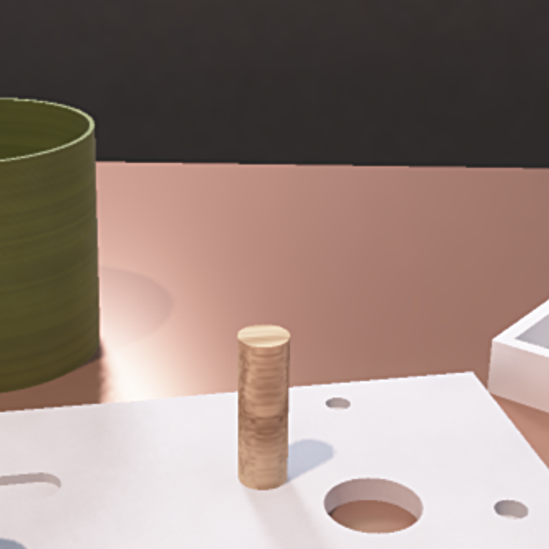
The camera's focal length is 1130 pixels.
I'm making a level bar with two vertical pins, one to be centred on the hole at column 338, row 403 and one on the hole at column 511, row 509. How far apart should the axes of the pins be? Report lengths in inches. 3.1
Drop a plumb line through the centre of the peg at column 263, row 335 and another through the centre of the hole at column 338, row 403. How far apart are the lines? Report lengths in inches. 2.1
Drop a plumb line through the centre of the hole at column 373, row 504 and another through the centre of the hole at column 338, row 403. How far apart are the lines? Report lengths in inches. 2.4
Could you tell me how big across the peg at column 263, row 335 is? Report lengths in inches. 0.6
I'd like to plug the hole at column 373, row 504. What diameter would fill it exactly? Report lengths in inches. 1.1
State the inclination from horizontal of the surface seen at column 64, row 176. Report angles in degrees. 89
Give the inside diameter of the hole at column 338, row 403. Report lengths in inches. 0.3
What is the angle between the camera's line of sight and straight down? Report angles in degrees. 68
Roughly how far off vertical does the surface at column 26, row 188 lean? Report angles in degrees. 1
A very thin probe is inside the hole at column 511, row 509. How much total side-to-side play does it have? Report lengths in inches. 0.4
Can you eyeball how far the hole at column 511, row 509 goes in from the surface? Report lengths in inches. 0.2
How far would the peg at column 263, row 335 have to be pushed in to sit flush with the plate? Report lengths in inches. 1.9
